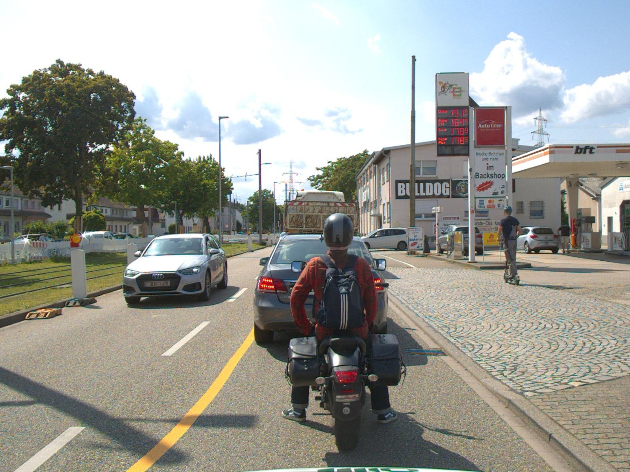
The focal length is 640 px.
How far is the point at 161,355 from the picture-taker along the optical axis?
8.04m

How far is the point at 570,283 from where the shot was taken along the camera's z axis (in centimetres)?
1636

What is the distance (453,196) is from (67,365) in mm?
44194

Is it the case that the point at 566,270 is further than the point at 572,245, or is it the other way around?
the point at 572,245

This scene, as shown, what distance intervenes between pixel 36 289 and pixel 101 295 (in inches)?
133

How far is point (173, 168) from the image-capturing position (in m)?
57.7

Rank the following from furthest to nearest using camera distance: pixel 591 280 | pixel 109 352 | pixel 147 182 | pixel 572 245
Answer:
pixel 147 182 > pixel 572 245 > pixel 591 280 > pixel 109 352

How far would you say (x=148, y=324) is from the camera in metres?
10.9

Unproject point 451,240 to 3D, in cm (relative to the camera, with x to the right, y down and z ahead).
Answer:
(741, 21, 3419)

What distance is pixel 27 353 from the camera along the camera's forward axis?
861 centimetres

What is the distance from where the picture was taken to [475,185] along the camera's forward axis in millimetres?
25409

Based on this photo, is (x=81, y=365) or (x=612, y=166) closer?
(x=81, y=365)

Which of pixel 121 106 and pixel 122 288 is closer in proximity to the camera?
pixel 122 288

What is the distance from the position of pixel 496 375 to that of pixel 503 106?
20413 mm

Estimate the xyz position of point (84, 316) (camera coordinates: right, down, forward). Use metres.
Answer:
(-4.41, 1.48, 12.32)

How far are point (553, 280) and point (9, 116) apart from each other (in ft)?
119

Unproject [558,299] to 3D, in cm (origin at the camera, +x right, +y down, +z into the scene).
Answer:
(495, 124, 1281)

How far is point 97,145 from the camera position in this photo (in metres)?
40.6

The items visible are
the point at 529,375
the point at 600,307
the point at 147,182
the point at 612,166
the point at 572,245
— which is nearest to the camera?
the point at 529,375

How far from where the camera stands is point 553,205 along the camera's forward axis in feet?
195

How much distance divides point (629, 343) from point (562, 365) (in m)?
1.45

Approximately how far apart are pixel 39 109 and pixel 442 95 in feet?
83.9

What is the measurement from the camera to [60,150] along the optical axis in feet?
126
